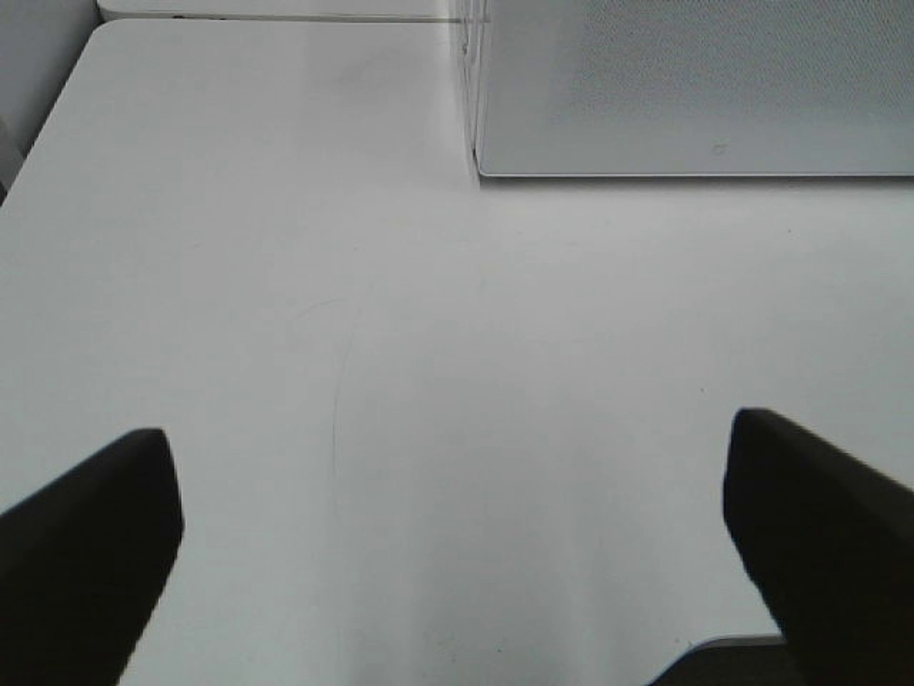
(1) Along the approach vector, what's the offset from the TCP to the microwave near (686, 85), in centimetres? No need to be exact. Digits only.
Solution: 39
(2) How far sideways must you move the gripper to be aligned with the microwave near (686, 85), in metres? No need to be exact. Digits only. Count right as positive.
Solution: 0.16
